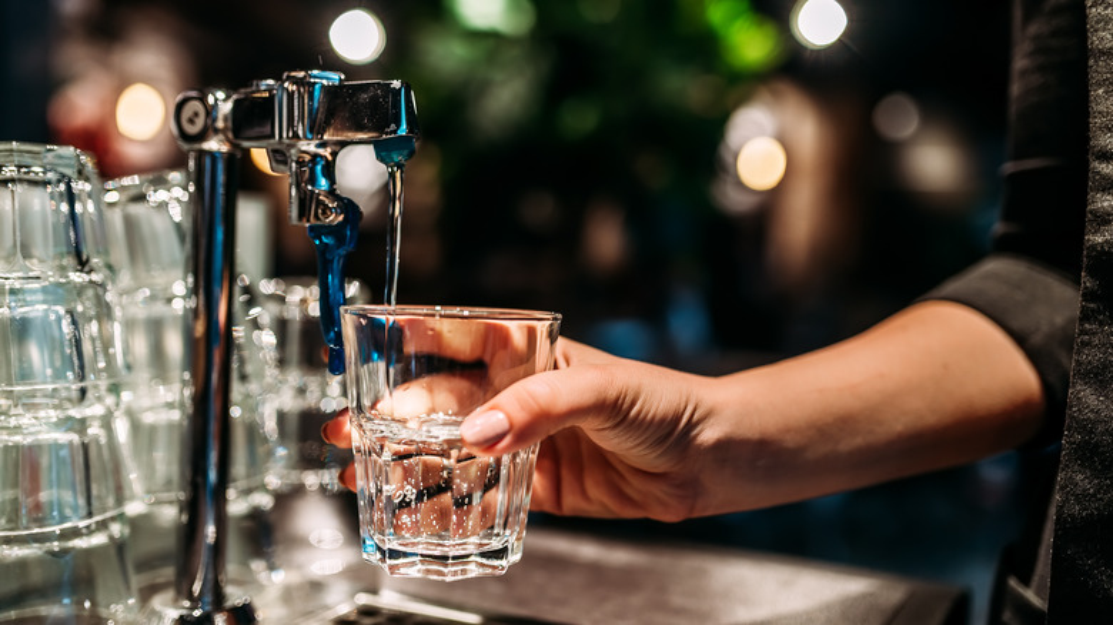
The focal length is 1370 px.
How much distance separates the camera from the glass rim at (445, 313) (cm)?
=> 53.2 centimeters
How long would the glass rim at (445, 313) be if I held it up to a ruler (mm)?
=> 86 millimeters
